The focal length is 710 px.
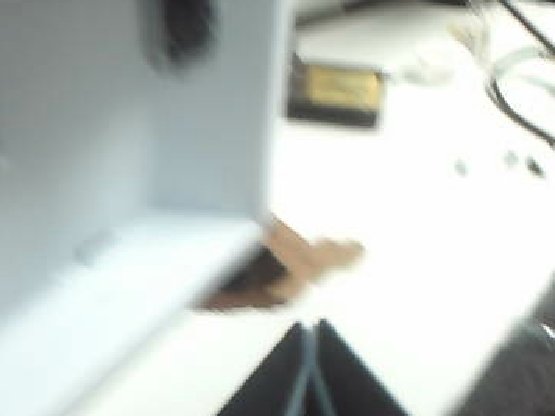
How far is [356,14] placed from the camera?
648mm

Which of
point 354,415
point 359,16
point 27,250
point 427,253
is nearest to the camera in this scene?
point 354,415

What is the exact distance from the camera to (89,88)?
276 millimetres

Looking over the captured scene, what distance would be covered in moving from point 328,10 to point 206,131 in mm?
370

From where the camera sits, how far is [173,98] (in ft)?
1.038

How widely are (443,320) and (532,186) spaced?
0.448 feet

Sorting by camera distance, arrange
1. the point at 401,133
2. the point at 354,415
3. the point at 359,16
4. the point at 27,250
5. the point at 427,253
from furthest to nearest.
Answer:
the point at 359,16 → the point at 401,133 → the point at 427,253 → the point at 27,250 → the point at 354,415

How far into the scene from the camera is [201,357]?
0.319 m

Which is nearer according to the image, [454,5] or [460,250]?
[460,250]

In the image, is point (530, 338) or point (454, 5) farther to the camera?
point (454, 5)

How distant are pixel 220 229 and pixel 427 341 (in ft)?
0.372

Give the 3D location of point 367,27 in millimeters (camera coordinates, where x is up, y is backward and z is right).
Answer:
(164, -629, 81)

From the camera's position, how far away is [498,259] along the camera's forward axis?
0.375m

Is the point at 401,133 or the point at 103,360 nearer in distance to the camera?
the point at 103,360

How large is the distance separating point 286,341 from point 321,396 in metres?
0.012

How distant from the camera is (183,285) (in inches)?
12.84

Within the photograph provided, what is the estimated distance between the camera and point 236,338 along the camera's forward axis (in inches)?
12.92

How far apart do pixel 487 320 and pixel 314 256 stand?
93mm

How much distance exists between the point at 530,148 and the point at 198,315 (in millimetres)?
259

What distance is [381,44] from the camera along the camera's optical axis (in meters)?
0.598

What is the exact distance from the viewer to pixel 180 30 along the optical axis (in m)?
0.248

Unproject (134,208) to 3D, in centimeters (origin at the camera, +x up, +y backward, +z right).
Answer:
(0.0, -33.8, -6.7)

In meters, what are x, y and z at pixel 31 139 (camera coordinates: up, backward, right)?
(0.025, -0.263, -0.090)
